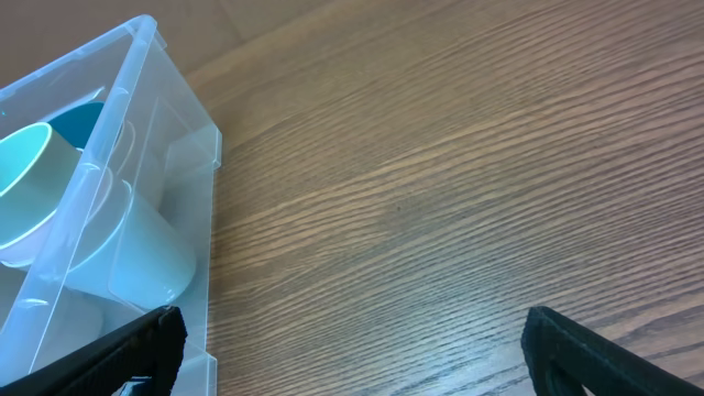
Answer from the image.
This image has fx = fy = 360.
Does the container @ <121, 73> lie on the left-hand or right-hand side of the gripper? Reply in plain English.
Measured against the claw, the container @ <121, 73> lies left.

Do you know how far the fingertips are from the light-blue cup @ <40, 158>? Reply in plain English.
The distance separating the light-blue cup @ <40, 158> from the fingertips is 19 cm.

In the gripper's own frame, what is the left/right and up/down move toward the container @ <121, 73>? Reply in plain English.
To center the container @ <121, 73> on the tool axis, the gripper moves 17 cm left and 5 cm up.

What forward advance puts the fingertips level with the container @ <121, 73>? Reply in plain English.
Along the tool axis, the container @ <121, 73> sits beyond the tool tip by 20 cm.

